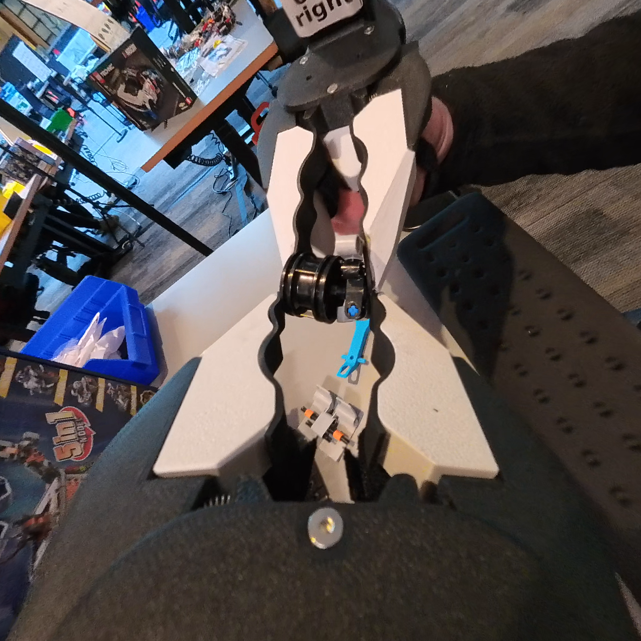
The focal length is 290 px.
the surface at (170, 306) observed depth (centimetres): 54.3
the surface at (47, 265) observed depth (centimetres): 255.9
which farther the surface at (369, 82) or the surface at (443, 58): surface at (443, 58)
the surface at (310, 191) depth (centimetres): 15.9
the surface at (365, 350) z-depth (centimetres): 30.8
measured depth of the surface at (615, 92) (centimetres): 19.9
